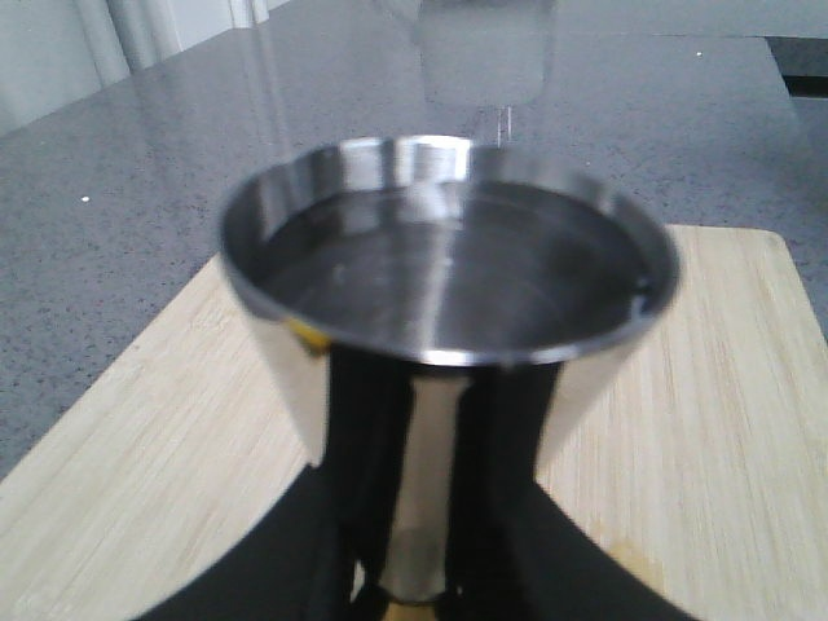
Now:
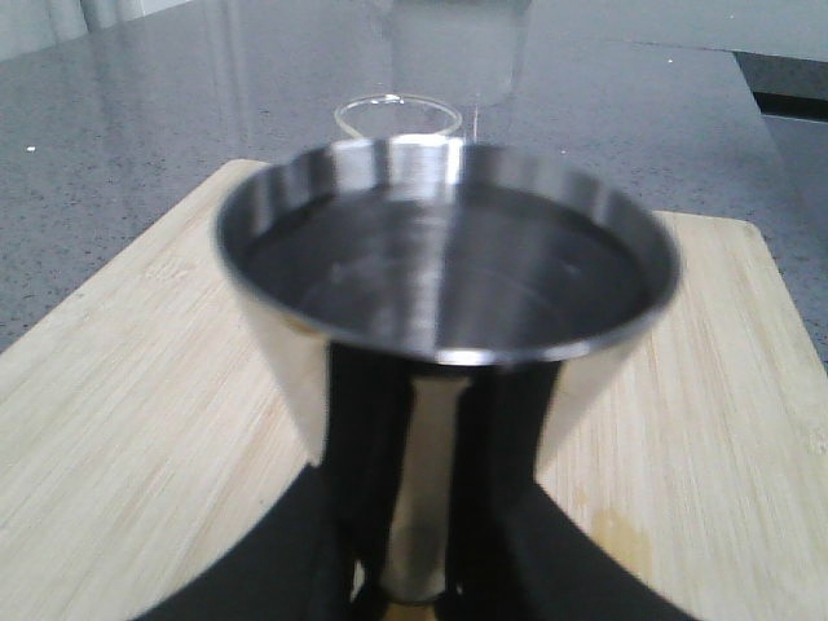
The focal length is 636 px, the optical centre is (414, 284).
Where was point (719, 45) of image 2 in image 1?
[751, 32]
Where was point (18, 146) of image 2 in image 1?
[74, 197]
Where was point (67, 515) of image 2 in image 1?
[135, 559]
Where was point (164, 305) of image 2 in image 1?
[211, 353]
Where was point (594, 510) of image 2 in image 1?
[610, 540]
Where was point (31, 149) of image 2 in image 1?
[86, 199]
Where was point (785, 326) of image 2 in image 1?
[806, 343]
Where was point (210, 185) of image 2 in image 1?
hidden
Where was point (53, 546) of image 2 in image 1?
[124, 588]
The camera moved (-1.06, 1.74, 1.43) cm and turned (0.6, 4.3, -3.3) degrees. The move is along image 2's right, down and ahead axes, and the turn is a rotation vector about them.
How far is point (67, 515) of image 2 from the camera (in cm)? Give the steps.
Same point in image 1: (135, 559)
Lens distortion: small
With the camera's turn undone = (135, 559) rotated by (-0.6, -4.3, 3.3) degrees = (58, 559)
Disparity in y = 559 - 515 = 44 px
Pixels from centre = 559 - 284 = 275 px
Depth = (focal length * move down - pixels from centre * move ahead) / disparity = (636 * 1.74 - 275 * 1.43) / 44 = (1106.64 - 393.25) / 44 = 713.39 / 44 = 16.2 cm
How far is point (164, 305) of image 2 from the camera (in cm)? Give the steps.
Same point in image 1: (211, 353)
Lens distortion: small
With the camera's turn undone = (211, 353) rotated by (-0.6, -4.3, 3.3) degrees = (153, 348)
Disparity in y = 348 - 305 = 43 px
Pixels from centre = 348 - 284 = 64 px
Depth = (focal length * move down - pixels from centre * move ahead) / disparity = (636 * 1.74 - 64 * 1.43) / 43 = (1106.64 - 91.52) / 43 = 1015.12 / 43 = 23.6 cm
